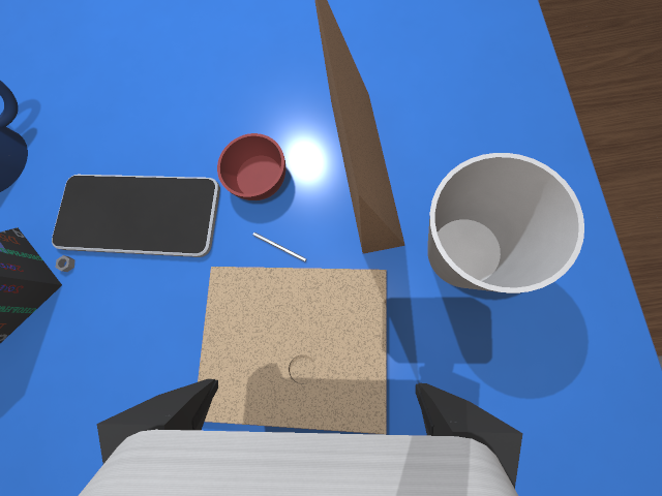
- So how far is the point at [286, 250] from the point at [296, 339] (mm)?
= 76
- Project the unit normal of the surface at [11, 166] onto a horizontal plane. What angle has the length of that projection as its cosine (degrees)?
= 0
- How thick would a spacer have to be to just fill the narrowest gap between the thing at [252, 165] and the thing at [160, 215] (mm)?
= 12
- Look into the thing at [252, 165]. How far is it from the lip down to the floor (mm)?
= 24
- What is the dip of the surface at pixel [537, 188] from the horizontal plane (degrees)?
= 81
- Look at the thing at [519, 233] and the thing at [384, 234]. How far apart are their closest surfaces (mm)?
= 18
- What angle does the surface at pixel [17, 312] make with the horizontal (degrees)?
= 90
